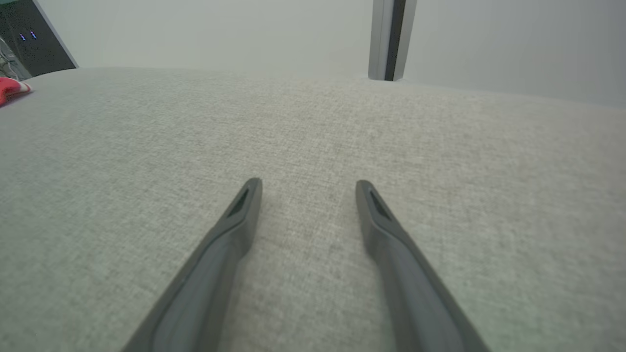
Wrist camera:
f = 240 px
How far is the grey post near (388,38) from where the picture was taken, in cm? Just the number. 44.8
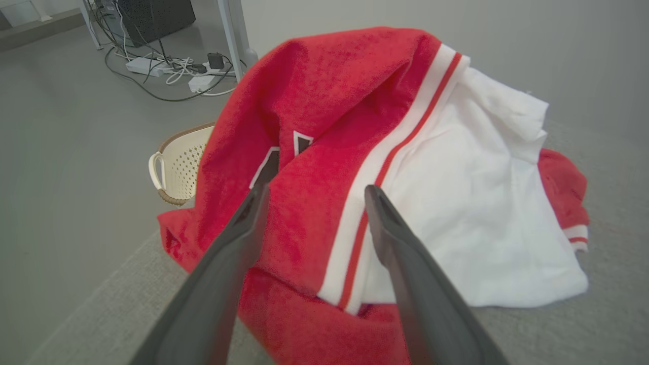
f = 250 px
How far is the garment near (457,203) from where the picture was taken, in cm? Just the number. 12.8
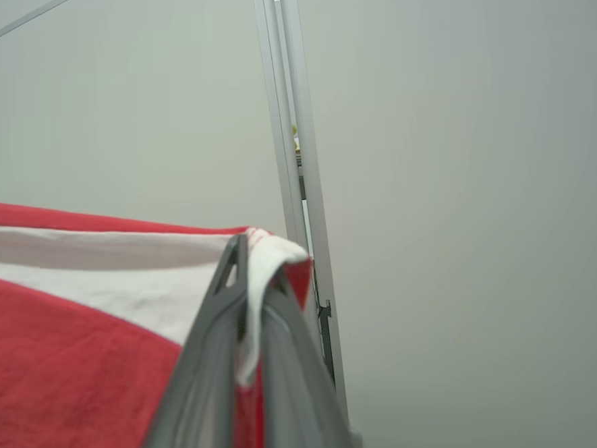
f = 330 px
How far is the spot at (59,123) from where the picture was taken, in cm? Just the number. 77.2
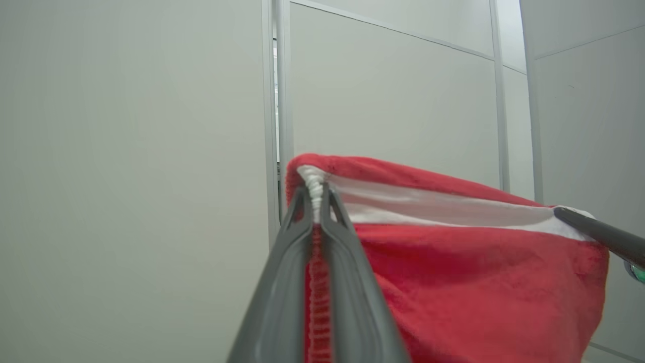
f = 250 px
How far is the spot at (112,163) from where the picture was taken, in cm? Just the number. 48.9
